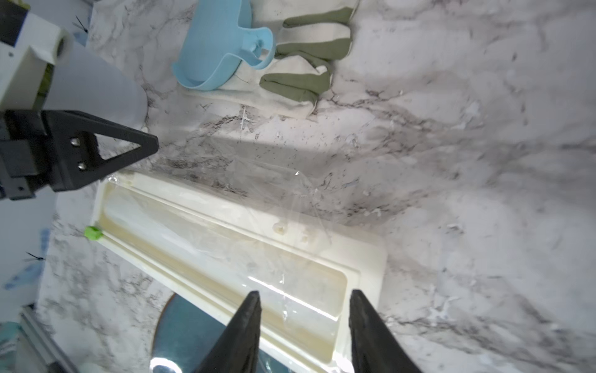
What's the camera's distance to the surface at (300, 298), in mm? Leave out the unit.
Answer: 145
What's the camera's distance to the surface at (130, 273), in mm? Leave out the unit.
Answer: 349
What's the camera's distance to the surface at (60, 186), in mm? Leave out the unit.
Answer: 179
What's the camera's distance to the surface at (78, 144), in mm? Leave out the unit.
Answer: 183
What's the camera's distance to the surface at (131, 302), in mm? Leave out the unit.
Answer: 344
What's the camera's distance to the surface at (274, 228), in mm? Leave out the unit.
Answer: 156
